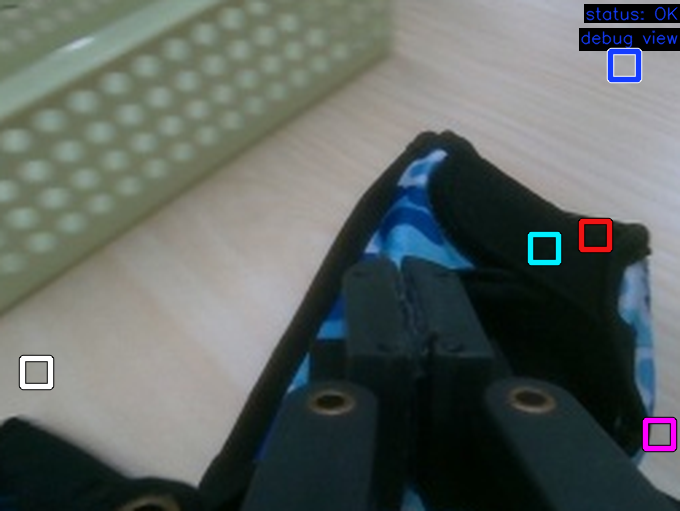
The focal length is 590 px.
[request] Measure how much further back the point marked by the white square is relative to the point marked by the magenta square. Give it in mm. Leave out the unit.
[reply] 48
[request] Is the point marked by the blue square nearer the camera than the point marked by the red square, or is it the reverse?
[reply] point marked by the red square
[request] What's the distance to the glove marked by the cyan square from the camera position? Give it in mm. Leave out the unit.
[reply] 116
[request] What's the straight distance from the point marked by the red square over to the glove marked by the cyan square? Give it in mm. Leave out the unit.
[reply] 11
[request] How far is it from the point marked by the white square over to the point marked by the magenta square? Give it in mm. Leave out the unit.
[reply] 232
